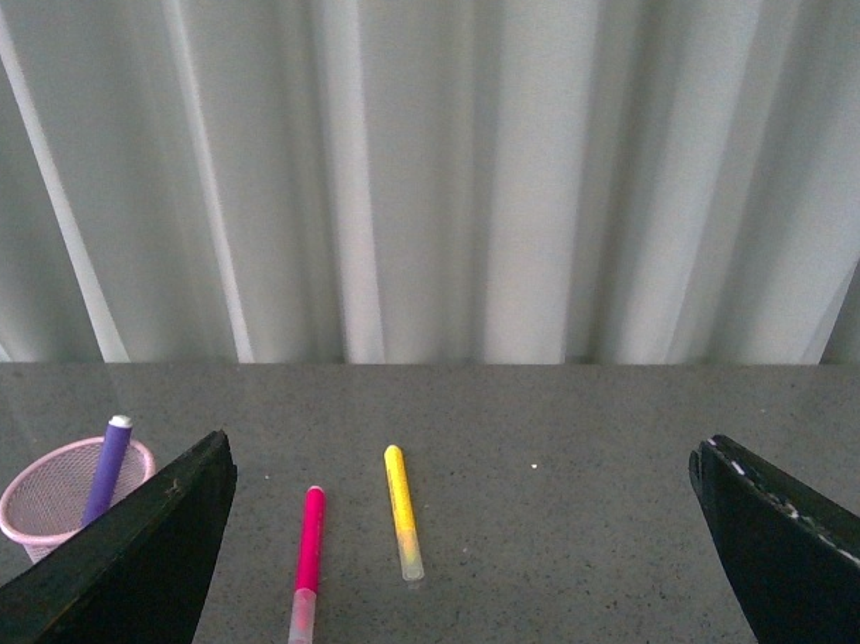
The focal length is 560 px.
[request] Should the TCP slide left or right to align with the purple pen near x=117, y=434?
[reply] Left.
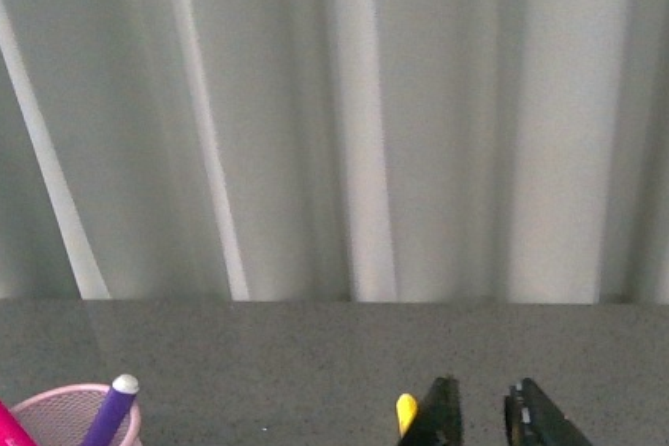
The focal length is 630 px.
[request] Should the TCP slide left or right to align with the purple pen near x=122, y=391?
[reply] Left.
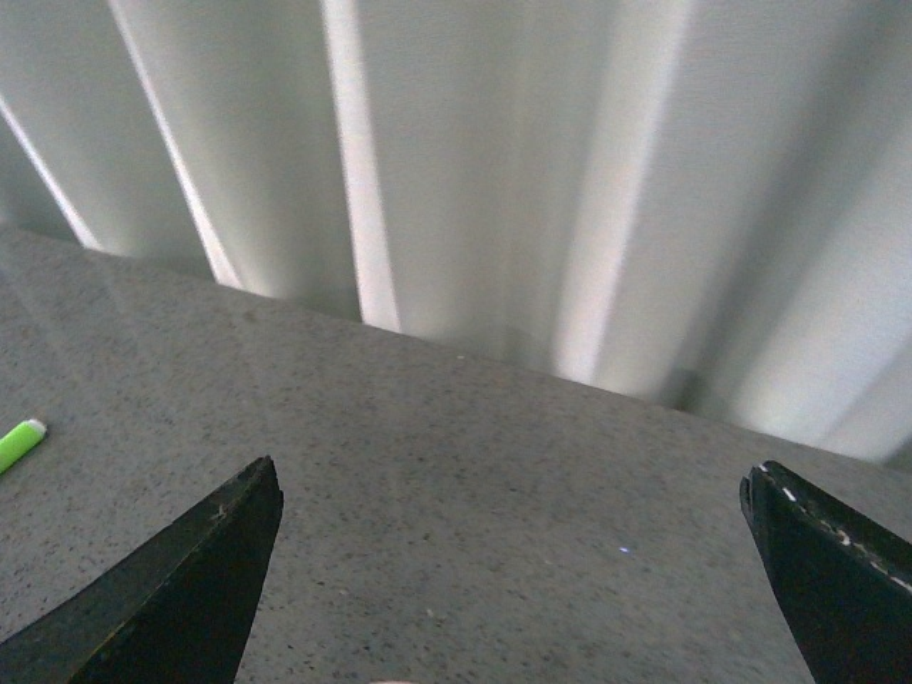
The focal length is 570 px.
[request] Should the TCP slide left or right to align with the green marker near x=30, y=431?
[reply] Left.
